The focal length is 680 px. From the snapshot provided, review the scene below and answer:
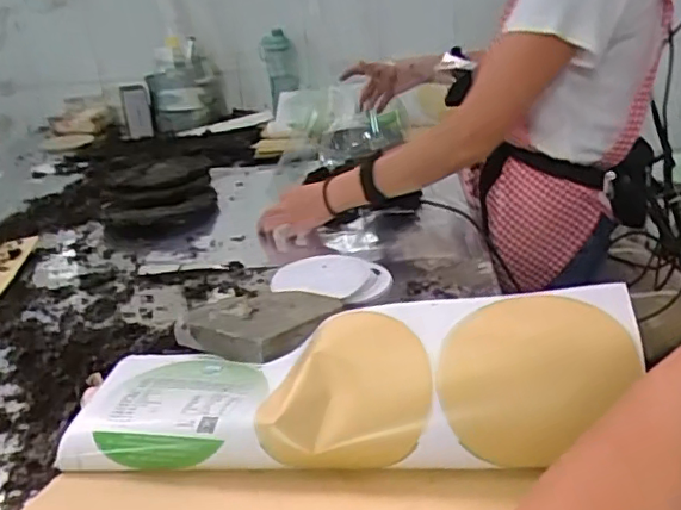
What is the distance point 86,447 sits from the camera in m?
0.610

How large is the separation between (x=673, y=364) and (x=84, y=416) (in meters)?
0.531

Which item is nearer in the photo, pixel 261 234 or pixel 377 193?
pixel 377 193

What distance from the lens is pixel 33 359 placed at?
78.6cm

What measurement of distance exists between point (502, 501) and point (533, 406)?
0.264 feet

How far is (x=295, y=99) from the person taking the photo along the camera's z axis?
1.593 m

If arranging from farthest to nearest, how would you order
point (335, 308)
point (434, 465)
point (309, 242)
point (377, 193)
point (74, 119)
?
point (74, 119) → point (309, 242) → point (377, 193) → point (335, 308) → point (434, 465)

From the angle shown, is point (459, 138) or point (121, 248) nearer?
point (459, 138)

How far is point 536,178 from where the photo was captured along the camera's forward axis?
1008mm

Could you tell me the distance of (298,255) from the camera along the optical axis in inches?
41.64

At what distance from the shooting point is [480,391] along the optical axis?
0.559 metres

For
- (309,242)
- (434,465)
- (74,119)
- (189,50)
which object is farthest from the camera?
(74,119)

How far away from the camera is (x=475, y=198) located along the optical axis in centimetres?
110.5

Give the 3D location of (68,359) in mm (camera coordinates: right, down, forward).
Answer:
(-305, 117, 759)

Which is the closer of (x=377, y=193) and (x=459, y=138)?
(x=459, y=138)

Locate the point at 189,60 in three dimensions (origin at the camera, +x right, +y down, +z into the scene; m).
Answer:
(-0.398, -0.512, 1.780)

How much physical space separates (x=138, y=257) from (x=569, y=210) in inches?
26.08

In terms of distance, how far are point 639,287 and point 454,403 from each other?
68.7 centimetres

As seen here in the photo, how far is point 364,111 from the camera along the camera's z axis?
1330mm

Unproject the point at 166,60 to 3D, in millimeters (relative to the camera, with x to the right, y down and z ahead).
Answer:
(-466, -522, 1814)

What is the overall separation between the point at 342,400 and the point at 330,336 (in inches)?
2.46

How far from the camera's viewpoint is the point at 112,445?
59.7 cm

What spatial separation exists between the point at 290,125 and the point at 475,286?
2.856 ft
